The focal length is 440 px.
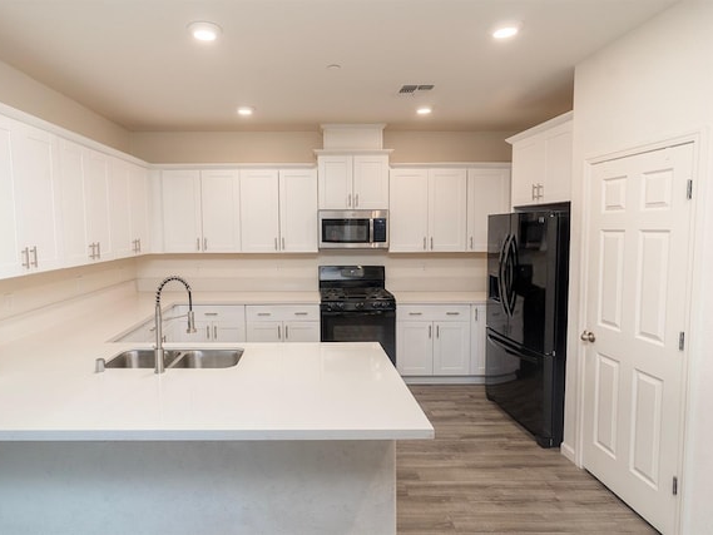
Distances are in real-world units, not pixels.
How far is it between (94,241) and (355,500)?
265 centimetres

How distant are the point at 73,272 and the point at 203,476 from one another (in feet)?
8.48

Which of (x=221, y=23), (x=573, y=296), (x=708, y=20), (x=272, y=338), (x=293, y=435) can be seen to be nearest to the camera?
(x=293, y=435)

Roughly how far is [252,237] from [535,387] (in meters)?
3.04

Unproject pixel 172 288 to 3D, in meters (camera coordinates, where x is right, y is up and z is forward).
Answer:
(-2.03, -0.24, 4.93)

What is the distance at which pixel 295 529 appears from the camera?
188cm

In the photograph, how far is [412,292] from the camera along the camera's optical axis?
490 cm

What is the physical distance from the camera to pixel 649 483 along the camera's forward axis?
229cm

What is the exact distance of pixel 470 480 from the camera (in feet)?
9.00

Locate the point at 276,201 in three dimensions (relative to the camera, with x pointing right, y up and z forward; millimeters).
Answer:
(-830, 690, 4610)

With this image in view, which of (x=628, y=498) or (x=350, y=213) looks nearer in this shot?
(x=628, y=498)

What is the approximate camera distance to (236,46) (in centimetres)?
261

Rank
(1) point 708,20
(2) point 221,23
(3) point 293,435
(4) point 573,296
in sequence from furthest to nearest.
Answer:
(4) point 573,296 → (2) point 221,23 → (1) point 708,20 → (3) point 293,435

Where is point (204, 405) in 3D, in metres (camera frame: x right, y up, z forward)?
(-0.59, -0.54, 1.74)

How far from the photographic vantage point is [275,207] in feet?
15.1

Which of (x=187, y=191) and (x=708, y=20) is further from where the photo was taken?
(x=187, y=191)

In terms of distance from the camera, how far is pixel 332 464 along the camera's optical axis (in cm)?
187

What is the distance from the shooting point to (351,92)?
3439mm

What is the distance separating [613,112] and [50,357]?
3467mm

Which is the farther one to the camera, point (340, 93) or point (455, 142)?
point (455, 142)

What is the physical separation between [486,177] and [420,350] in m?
1.91

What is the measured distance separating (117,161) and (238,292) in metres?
1.78

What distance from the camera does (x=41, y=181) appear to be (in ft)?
8.54
